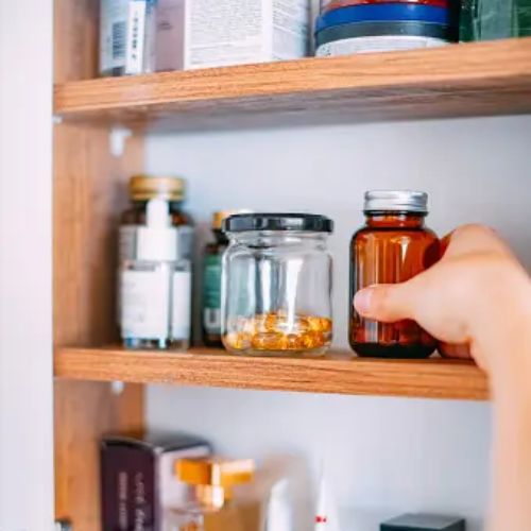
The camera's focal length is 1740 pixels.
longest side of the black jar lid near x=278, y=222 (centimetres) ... 7
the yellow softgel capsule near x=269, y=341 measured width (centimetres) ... 1
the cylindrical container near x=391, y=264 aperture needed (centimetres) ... 5
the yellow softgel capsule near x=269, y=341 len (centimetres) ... 2
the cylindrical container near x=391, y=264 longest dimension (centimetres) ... 10
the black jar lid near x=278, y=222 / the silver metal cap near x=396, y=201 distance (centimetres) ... 8
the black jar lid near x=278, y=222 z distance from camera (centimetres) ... 111
